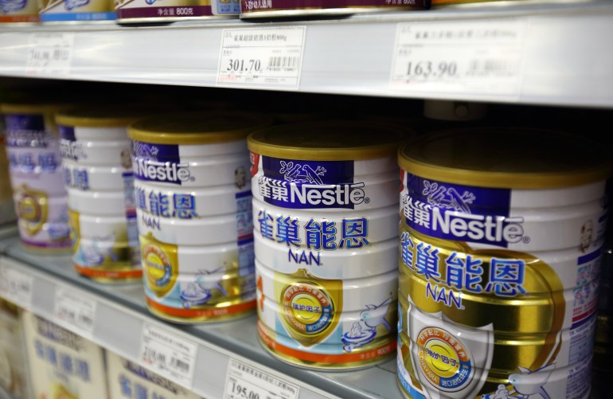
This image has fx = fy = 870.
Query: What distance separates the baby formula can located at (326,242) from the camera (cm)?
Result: 62 centimeters.
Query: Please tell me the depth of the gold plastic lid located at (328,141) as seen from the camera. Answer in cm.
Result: 65 centimeters.
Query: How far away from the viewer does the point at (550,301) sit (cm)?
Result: 54 centimeters.
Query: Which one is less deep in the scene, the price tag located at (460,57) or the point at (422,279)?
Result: The price tag located at (460,57).
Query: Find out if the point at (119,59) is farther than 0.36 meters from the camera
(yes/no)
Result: Yes.
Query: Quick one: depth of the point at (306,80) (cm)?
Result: 55 centimeters.
